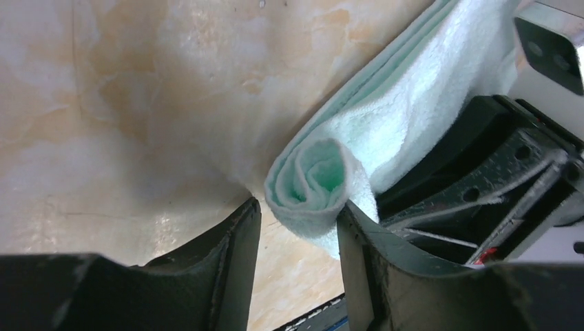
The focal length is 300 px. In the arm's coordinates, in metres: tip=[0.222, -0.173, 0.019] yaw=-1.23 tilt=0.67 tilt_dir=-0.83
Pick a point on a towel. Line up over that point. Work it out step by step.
Towel: pixel (382, 122)
Where the gripper would land: (296, 204)
Error right in the picture ≈ 0.052 m
Error up in the picture ≈ 0.031 m
Picture right, in the arm's axes = (cos(yaw), sin(yaw)) = (cos(-1.23), sin(-1.23)) = (0.334, -0.942)
Picture up, in the arm's axes = (-sin(yaw), cos(yaw)) = (0.942, 0.334)
Move = error right * picture right + error up * picture up = 0.052 * (0.334, -0.942) + 0.031 * (0.942, 0.334) = (0.047, -0.039) m
Goal = tip + move = (0.222, -0.173) + (0.047, -0.039) = (0.269, -0.212) m
Length of the move = sqrt(0.047^2 + (-0.039)^2) = 0.061 m
Already lined up (within 0.02 m)? 0.061 >= 0.02, so no
